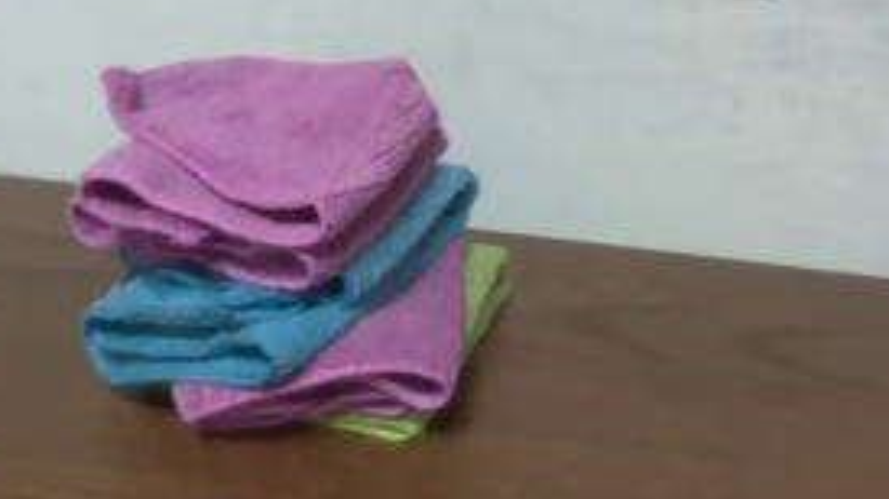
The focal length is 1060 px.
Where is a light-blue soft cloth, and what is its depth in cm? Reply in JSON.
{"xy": [183, 325], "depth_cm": 40.6}
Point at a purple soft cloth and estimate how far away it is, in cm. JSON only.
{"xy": [384, 371], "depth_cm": 40.8}
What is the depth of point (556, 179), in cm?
64.0
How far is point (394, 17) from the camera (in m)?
0.613
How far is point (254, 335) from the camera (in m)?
0.391
